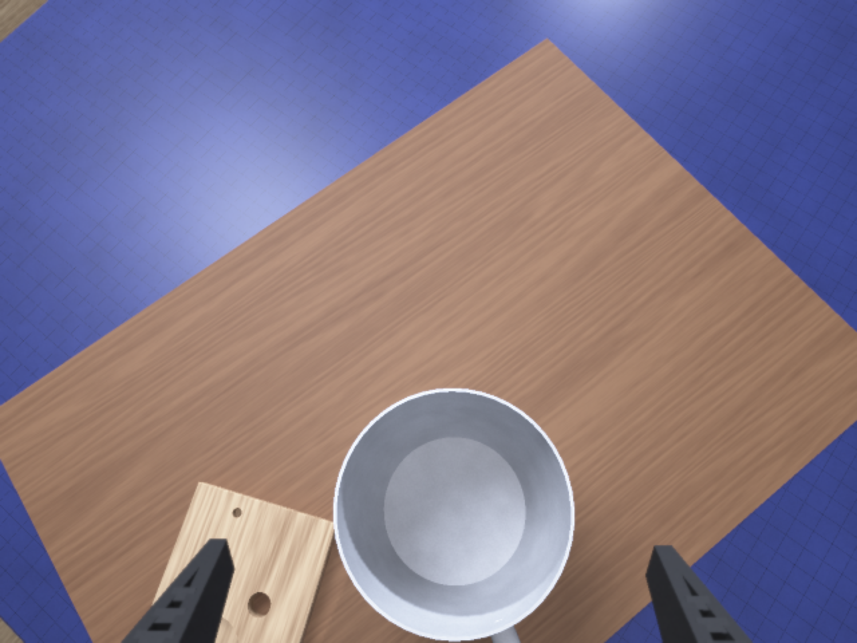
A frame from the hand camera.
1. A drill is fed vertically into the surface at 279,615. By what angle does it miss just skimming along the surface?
90°
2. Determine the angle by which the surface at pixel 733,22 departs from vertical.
90°
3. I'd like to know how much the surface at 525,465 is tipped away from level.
81°
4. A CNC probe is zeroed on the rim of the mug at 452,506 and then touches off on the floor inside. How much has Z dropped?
85 mm
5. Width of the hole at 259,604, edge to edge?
12 mm
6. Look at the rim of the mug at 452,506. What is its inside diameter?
91 mm
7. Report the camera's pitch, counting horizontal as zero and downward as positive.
72°
